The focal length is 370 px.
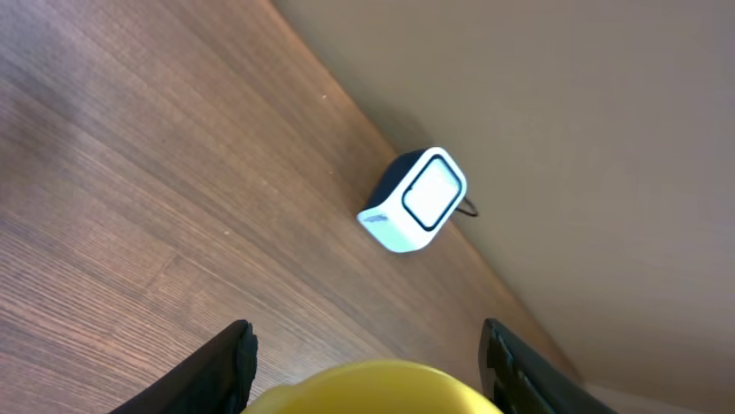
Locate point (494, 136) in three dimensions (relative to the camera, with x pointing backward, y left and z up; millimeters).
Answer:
(-460, -156, 89)

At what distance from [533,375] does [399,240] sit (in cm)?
41.3

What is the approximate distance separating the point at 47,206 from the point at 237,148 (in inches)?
6.46

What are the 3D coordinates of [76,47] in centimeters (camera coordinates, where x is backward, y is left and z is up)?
(-30.7, 24.3, 13.3)

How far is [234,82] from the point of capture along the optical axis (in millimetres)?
395

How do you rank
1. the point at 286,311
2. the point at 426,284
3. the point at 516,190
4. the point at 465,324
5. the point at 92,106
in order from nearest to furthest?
the point at 92,106, the point at 286,311, the point at 516,190, the point at 426,284, the point at 465,324

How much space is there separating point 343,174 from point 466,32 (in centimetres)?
21.4

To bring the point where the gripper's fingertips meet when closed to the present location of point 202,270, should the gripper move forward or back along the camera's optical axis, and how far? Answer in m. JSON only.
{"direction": "forward", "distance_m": 0.260}

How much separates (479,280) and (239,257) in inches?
16.95

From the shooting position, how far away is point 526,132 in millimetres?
435

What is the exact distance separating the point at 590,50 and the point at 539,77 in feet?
0.171

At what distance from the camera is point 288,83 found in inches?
17.26

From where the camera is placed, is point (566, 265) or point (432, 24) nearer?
point (432, 24)

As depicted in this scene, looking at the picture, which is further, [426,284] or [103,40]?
[426,284]

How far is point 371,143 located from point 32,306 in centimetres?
38.6

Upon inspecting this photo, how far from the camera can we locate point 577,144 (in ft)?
1.355

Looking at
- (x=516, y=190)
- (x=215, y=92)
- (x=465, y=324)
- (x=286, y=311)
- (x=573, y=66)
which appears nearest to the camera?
(x=573, y=66)

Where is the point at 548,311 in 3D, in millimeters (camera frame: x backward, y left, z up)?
(-727, -354, -202)

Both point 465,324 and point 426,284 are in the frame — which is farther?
point 465,324

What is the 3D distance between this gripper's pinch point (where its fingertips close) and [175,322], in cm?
30.4

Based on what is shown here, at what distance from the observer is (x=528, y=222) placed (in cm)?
55.3

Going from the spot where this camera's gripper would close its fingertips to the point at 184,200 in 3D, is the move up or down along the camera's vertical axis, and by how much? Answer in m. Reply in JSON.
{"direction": "up", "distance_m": 0.041}

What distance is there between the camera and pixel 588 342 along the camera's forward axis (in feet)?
2.463

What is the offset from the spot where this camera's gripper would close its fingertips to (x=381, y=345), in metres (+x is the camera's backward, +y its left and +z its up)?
(-0.397, -0.019, -0.148)

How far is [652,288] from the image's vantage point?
0.537 meters

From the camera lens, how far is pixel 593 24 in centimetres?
31.6

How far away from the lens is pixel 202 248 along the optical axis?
357mm
